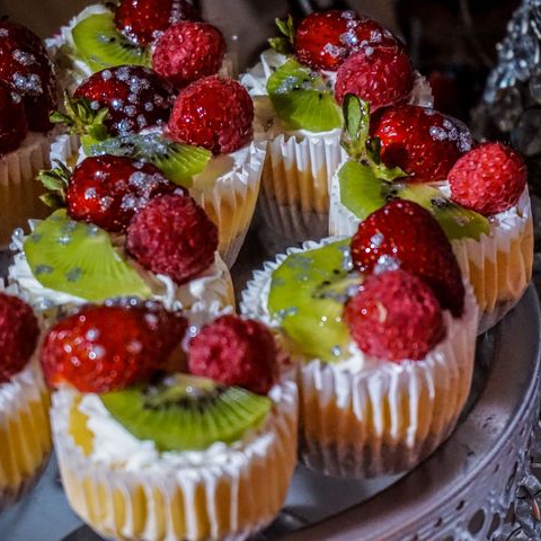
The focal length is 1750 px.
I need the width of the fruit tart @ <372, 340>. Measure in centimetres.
5.1 cm
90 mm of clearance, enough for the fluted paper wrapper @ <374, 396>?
Yep
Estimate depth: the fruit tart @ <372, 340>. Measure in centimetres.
37.6 cm
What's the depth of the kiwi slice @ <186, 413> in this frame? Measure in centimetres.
35.8 cm
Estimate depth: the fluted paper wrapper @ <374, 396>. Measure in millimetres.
381 mm
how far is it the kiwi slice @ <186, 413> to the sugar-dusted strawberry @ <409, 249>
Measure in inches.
2.6 in
